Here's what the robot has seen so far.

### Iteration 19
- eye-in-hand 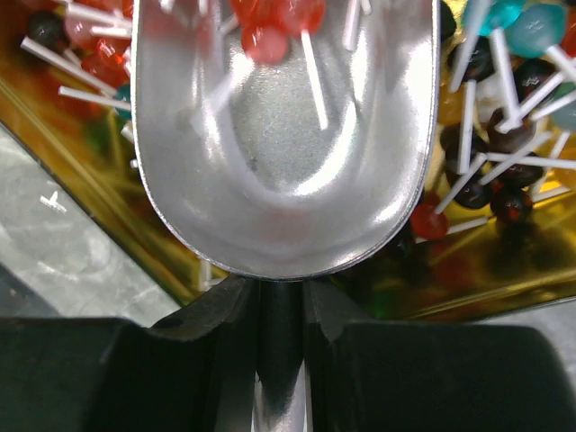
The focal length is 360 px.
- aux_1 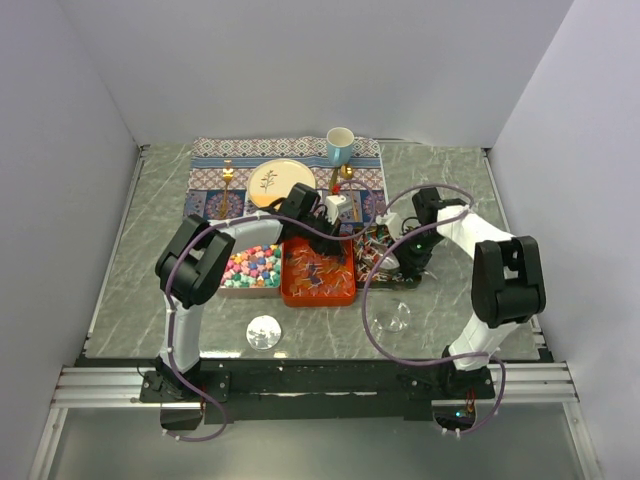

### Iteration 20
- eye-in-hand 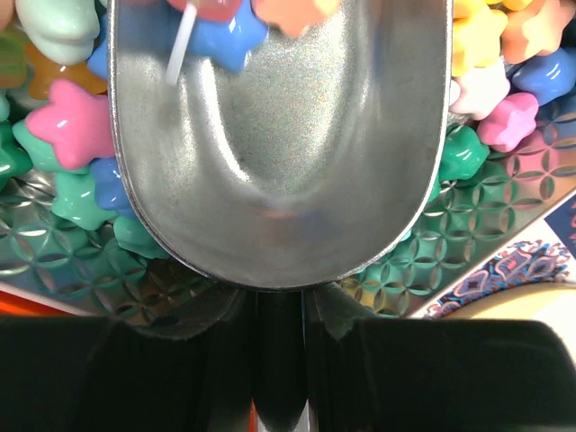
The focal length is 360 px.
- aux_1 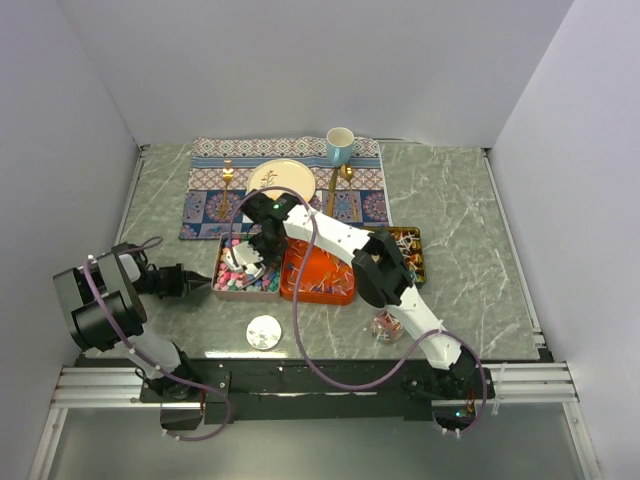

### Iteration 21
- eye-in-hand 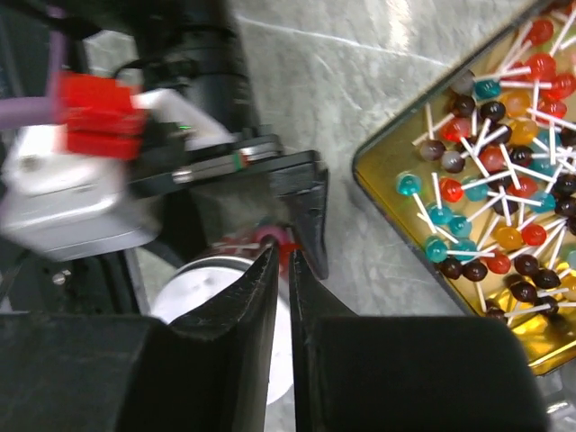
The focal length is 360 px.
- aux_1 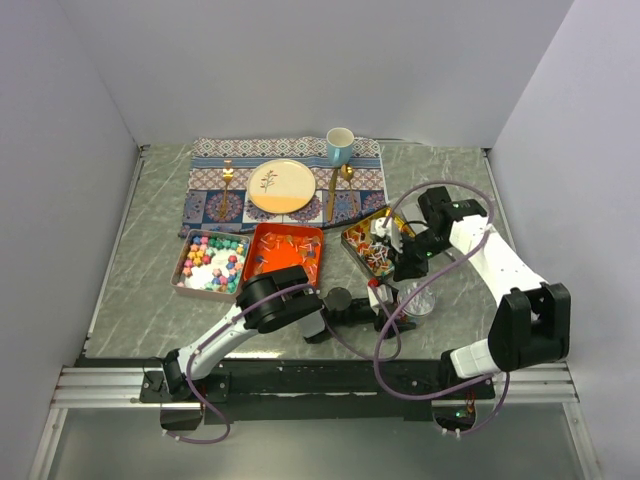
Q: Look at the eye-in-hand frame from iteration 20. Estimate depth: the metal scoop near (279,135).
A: 12.4 cm
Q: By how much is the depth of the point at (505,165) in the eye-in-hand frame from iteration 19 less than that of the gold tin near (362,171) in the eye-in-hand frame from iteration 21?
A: 12.2 cm
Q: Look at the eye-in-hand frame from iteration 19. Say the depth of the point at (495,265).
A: 12.4 cm
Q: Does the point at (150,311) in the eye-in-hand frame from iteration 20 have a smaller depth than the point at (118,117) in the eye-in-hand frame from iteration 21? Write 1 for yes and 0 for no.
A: 0
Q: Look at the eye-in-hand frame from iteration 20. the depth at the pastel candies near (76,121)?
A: 9.6 cm
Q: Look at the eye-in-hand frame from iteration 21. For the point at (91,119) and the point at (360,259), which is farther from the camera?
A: the point at (360,259)
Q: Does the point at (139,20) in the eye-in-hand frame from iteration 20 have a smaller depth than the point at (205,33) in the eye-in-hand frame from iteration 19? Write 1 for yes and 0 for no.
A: 1
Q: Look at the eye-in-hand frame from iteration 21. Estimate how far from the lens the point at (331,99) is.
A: 23.9 cm
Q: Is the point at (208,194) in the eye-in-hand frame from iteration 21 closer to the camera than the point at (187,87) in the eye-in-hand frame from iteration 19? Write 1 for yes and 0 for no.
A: 0
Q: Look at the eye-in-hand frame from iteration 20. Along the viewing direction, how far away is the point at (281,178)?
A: 12.7 cm
